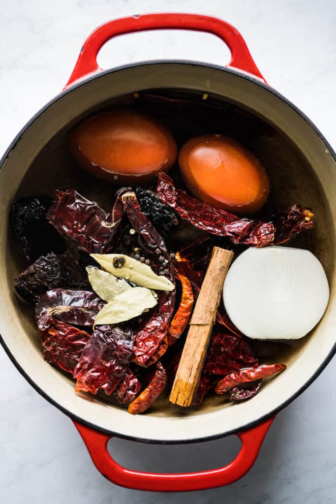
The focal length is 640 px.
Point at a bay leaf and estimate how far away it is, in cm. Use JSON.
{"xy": [133, 271], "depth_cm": 49.3}
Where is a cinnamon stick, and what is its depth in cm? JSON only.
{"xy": [201, 329], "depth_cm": 49.1}
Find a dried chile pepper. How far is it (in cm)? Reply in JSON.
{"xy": [165, 298], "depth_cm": 49.6}
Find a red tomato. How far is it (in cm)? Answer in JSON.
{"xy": [123, 146], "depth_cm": 48.6}
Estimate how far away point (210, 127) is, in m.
0.518
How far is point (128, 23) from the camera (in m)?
0.438
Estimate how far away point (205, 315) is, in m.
0.491
